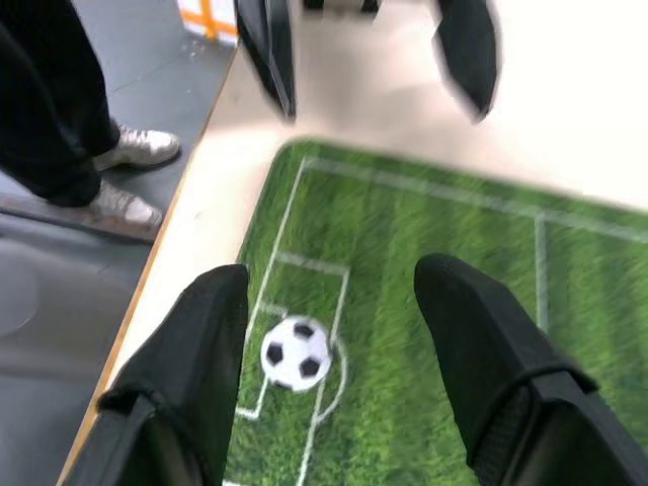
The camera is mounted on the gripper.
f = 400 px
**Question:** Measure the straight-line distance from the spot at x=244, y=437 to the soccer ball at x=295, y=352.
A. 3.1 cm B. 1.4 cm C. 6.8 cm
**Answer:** A.

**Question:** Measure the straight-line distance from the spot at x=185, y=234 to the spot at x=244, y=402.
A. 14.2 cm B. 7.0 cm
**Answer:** B.

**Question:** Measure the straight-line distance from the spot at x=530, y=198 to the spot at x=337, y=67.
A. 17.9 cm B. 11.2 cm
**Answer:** B.

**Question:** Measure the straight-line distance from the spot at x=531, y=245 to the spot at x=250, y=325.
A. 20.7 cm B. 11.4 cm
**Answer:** B.

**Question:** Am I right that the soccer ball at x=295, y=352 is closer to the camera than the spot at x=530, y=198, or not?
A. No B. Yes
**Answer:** B.

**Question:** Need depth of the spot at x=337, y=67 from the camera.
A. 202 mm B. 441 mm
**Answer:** A.

